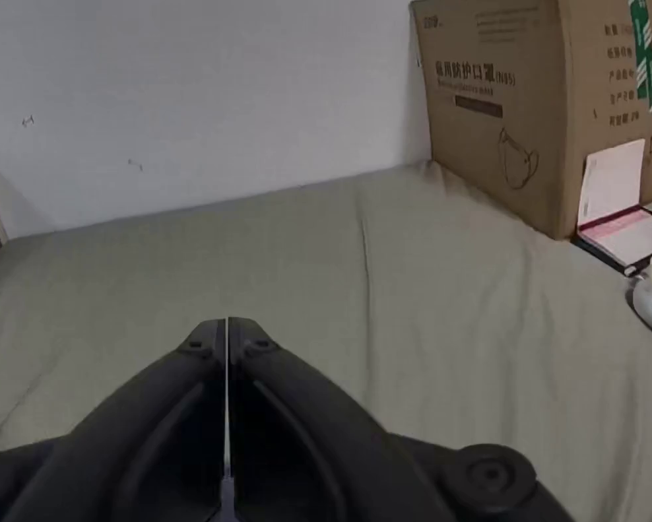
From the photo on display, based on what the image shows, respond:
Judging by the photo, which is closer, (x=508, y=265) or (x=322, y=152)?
(x=508, y=265)

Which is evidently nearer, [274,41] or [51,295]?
[51,295]

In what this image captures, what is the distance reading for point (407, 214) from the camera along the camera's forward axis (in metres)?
0.85

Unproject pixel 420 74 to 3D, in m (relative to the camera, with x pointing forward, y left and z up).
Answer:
(1.036, -0.314, 0.537)

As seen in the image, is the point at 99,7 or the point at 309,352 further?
the point at 99,7

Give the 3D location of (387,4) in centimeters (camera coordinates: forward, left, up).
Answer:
(91.2, -22.2, 71.0)

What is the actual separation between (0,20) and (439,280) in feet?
4.49

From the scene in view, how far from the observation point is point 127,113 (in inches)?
35.66

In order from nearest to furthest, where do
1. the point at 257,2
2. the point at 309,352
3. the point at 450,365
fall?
the point at 450,365
the point at 309,352
the point at 257,2

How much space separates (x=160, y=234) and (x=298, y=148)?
47.0 centimetres

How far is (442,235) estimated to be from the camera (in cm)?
74.6

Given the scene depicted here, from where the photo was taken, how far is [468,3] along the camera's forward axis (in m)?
0.69

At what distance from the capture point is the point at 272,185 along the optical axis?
1.11 metres

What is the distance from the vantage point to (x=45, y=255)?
85.1 cm

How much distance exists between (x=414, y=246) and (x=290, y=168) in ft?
1.72

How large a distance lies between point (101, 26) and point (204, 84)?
1.180ft

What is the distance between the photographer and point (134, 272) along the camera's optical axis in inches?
29.46

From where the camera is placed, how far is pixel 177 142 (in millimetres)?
983

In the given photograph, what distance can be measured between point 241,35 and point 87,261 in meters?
0.74

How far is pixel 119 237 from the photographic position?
0.92 metres

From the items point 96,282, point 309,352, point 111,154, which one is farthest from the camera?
point 111,154

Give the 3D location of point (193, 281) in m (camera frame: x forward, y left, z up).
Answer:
(0.697, 0.253, -0.045)

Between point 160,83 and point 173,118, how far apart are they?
0.364ft
